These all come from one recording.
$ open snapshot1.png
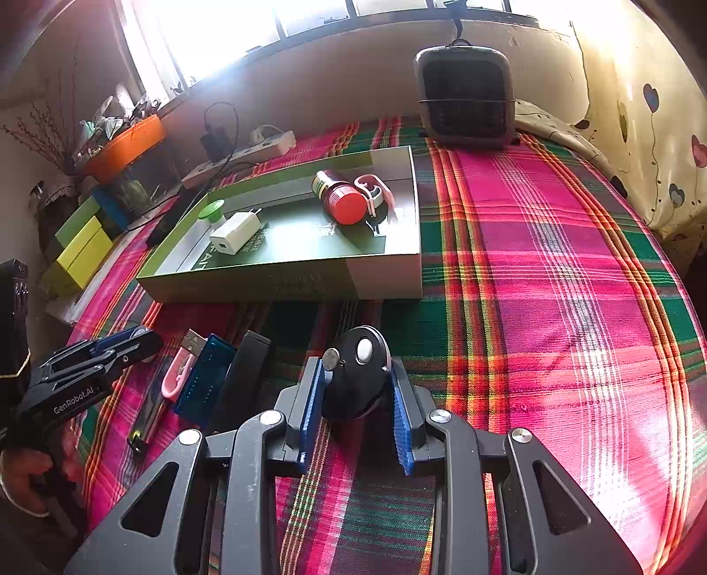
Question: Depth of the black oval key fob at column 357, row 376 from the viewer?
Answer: 0.108 m

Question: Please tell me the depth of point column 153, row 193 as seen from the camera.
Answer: 0.514 m

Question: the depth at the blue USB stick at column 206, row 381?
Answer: 0.131 m

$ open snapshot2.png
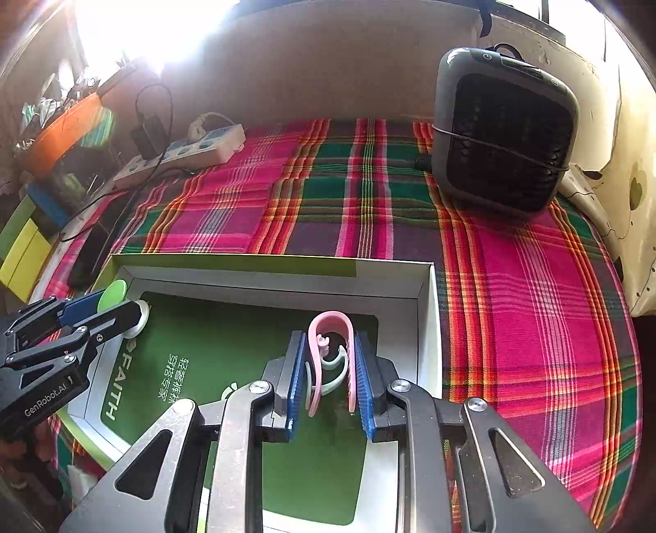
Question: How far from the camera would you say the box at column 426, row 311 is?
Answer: 0.115 m

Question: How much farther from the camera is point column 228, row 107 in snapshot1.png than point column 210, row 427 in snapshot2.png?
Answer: 0.382 m

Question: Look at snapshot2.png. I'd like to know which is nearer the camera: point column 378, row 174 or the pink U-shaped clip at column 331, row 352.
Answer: the pink U-shaped clip at column 331, row 352

